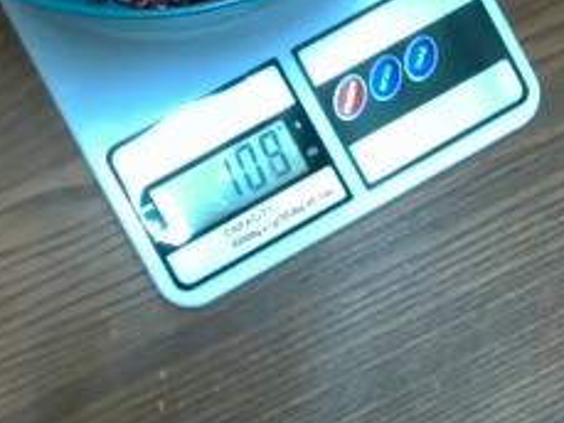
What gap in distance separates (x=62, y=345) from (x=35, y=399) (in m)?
0.021

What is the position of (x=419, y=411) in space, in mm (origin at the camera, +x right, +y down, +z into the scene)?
(49, 71, 288)

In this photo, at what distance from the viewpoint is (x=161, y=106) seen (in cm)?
27.2

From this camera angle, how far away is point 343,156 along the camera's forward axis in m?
0.278

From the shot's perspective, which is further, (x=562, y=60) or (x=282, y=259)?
(x=562, y=60)

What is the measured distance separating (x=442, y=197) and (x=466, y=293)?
1.41 inches

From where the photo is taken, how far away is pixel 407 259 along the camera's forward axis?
0.292m

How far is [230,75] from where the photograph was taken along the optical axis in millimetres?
274

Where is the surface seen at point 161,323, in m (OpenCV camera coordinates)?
(-0.043, 0.040, 0.287)

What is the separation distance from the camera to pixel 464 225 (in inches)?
11.57

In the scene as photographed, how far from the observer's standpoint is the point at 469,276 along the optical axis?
29.2cm

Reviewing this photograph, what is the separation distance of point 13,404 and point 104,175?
8.9 centimetres

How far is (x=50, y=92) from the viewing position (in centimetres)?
27.2

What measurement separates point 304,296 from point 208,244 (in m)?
0.042

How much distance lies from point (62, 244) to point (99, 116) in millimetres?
51

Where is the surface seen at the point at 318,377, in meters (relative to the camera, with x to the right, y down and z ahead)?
(0.013, 0.059, 0.288)

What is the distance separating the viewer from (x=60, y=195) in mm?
290

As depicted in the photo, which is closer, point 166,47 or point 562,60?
point 166,47

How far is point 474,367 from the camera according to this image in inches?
11.40

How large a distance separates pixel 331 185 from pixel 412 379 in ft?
0.249
